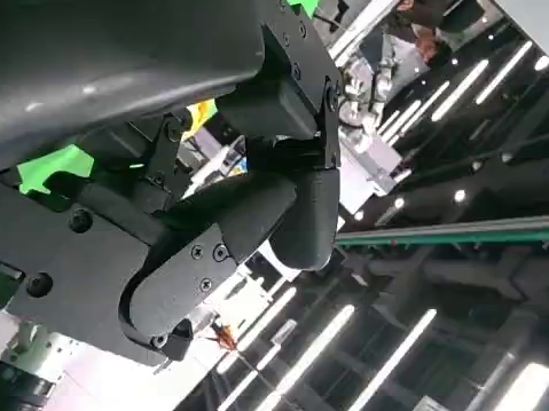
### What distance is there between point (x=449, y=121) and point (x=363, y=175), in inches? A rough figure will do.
133

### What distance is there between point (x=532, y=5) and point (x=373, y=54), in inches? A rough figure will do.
66

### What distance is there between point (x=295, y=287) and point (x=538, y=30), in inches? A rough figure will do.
212

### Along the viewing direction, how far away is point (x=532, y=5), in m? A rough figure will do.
1.26

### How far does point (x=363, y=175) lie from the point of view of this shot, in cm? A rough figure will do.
327

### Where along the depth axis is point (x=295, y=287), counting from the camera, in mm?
6361

